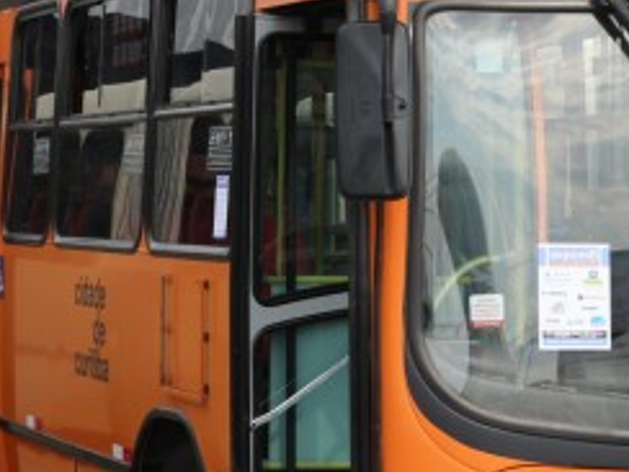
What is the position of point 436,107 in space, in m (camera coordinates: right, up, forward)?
(0.34, 0.36, 6.88)

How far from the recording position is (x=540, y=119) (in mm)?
6862

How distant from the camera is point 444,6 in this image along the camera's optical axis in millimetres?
6904

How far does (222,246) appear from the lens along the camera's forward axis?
839 cm

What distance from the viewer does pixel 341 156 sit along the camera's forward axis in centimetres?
670

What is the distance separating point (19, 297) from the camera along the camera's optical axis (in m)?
11.2

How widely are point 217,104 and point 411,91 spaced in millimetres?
1884

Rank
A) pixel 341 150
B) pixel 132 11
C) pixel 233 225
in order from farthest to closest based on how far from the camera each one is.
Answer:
pixel 132 11, pixel 233 225, pixel 341 150

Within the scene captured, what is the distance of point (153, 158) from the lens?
9358 mm

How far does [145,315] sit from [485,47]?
8.96 feet

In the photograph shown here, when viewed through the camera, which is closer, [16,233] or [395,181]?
[395,181]

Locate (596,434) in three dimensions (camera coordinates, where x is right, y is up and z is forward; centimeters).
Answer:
(78, -55, 675)

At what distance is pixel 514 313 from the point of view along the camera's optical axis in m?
6.82

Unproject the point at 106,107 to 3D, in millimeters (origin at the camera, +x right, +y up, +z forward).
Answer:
(-840, 522, 9987)

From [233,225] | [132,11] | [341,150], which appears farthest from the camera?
[132,11]

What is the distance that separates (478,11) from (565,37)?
0.26 metres

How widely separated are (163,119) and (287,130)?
128 centimetres

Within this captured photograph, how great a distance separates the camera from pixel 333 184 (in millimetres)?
7961

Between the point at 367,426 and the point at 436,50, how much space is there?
1.08 metres

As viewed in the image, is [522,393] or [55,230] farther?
[55,230]

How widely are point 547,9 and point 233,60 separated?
1.71 metres

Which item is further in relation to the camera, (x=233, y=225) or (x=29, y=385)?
(x=29, y=385)

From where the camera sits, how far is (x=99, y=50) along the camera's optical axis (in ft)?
33.5
